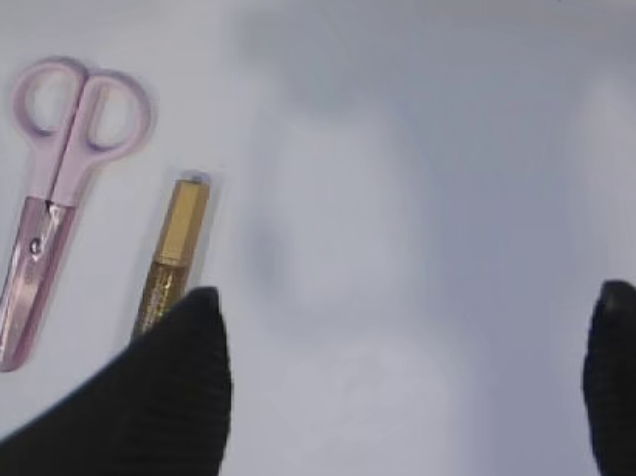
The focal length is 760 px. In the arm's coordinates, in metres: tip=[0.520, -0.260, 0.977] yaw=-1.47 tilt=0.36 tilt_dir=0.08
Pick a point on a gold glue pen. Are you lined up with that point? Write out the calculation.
Gold glue pen: at (168, 275)
Going straight down, the gripper lands at: (392, 179)
Offset right in the picture ≈ -0.086 m
Offset up in the picture ≈ -0.035 m
Picture right, in the arm's axes = (cos(yaw), sin(yaw)) = (cos(-1.47), sin(-1.47)) = (0.101, -0.995)
Picture up, in the arm's axes = (-sin(yaw), cos(yaw)) = (0.995, 0.101)
Move = offset right · picture right + offset up · picture up = -0.086 · (0.101, -0.995) + (-0.035) · (0.995, 0.101) = (-0.044, 0.082) m
Goal = tip + move = (0.520, -0.260) + (-0.044, 0.082) = (0.476, -0.178) m
Distance to move = √((-0.044)² + 0.082²) = 0.093 m
Lined up (within 0.02 m)? 0.093 ≥ 0.02, so no
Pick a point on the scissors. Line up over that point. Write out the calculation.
Scissors: at (69, 152)
Going straight down, the gripper lands at: (392, 179)
Offset right in the picture ≈ -0.126 m
Offset up in the picture ≈ 0.012 m
Picture right, in the arm's axes = (cos(yaw), sin(yaw)) = (cos(-1.47), sin(-1.47)) = (0.101, -0.995)
Picture up, in the arm's axes = (-sin(yaw), cos(yaw)) = (0.995, 0.101)
Move = offset right · picture right + offset up · picture up = -0.126 · (0.101, -0.995) + 0.012 · (0.995, 0.101) = (-0.001, 0.127) m
Goal = tip + move = (0.520, -0.260) + (-0.001, 0.127) = (0.519, -0.133) m
Distance to move = √((-0.001)² + 0.127²) = 0.127 m
Lined up before moving (within 0.02 m)? 0.127 ≥ 0.02, so no
